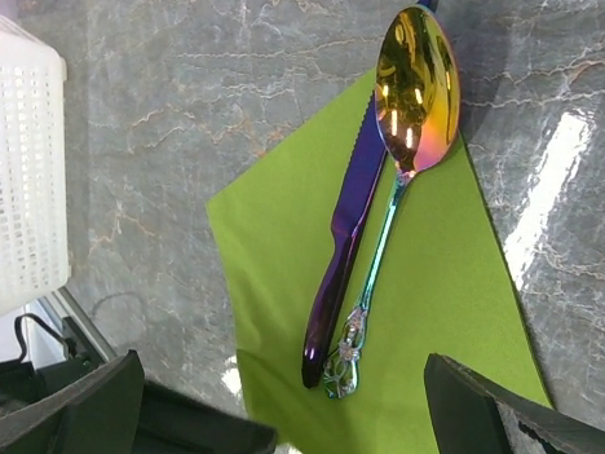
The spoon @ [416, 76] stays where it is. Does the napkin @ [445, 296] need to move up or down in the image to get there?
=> Up.
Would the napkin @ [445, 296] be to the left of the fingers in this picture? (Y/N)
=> N.
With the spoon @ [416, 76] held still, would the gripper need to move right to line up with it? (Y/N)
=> Y.
